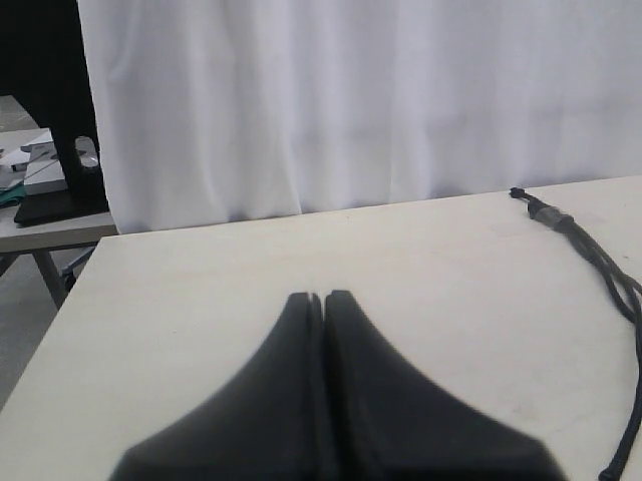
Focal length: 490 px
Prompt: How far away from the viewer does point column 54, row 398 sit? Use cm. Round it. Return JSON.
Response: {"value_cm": 40}

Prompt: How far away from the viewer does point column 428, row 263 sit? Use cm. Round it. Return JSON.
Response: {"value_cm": 56}

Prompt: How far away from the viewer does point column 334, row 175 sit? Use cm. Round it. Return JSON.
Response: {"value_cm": 69}

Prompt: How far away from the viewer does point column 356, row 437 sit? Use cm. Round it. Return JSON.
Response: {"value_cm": 6}

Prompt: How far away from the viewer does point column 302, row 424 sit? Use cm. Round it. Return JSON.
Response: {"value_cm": 6}

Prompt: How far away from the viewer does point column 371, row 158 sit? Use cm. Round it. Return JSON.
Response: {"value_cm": 69}

